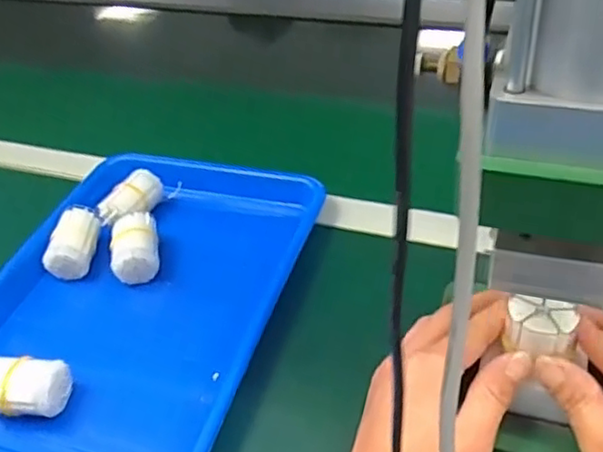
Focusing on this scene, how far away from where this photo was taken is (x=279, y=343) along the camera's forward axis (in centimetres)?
49.7

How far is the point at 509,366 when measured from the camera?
14.05 inches

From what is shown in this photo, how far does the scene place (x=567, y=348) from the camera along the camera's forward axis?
0.36 m

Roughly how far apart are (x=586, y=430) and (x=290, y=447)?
21.0cm

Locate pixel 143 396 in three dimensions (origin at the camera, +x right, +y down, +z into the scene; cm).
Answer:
(-12.0, 12.9, 48.1)

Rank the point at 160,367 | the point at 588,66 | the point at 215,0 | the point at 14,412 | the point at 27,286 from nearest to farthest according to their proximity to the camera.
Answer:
1. the point at 588,66
2. the point at 14,412
3. the point at 160,367
4. the point at 27,286
5. the point at 215,0

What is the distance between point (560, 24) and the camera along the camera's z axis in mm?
228

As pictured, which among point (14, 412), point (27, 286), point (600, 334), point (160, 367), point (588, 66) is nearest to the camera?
point (588, 66)

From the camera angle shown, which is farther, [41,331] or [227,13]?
[227,13]

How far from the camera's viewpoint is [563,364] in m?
0.35

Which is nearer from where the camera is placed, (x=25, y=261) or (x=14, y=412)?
(x=14, y=412)

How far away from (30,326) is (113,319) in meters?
0.07

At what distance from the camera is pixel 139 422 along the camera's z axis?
0.47 m

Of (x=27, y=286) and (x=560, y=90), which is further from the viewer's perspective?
(x=27, y=286)

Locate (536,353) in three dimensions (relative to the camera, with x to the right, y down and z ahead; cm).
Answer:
(13.4, 7.3, 36.1)

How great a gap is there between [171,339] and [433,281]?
0.22m

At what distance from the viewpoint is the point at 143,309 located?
54.7 cm

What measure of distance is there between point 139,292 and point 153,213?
0.09 metres

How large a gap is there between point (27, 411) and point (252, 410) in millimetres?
157

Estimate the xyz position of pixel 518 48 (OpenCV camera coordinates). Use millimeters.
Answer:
(82, -67, 240)

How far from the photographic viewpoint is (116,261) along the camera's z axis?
0.54 m

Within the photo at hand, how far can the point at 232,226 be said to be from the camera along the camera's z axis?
591mm

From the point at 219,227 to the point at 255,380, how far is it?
17.0 centimetres
